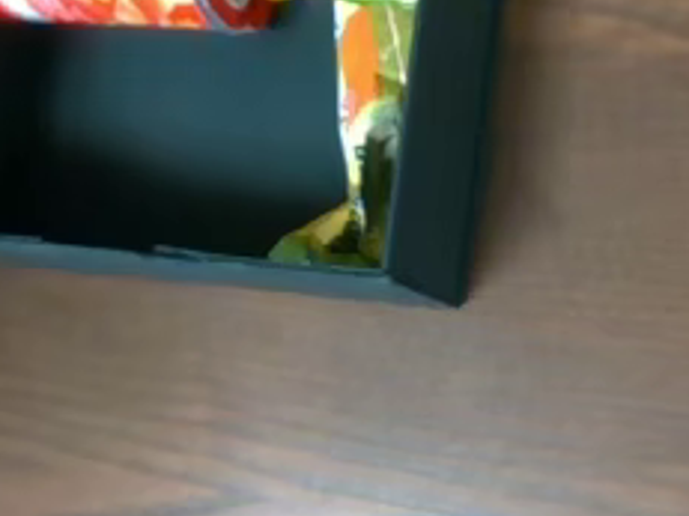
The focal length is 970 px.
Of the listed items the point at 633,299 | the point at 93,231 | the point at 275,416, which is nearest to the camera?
the point at 633,299

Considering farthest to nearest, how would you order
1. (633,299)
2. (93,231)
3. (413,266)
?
1. (93,231)
2. (633,299)
3. (413,266)

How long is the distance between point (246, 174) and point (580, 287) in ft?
0.46

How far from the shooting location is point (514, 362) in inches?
13.84

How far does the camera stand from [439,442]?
0.36 metres

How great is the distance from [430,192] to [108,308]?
0.524 ft

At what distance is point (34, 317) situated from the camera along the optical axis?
42.7 cm

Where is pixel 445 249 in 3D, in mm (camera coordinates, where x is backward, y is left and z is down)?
(-336, -36, -3)

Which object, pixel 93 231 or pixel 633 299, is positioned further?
pixel 93 231

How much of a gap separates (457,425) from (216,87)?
169mm

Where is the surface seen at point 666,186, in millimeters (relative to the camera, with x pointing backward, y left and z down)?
(-341, -118, -27)

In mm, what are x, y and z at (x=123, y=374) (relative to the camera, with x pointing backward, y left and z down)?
(-408, 83, 46)

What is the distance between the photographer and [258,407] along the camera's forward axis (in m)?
0.39

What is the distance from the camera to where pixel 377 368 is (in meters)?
0.37

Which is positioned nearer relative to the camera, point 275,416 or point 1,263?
point 275,416

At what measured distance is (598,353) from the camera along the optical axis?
0.34 meters

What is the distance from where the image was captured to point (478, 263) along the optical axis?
36.2 cm

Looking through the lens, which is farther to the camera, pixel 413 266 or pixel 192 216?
pixel 192 216

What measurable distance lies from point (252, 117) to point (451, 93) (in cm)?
10.3

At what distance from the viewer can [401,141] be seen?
11.60 inches

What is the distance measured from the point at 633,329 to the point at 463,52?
11.6 centimetres

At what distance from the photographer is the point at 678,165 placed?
341mm

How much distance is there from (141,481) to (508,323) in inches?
6.14
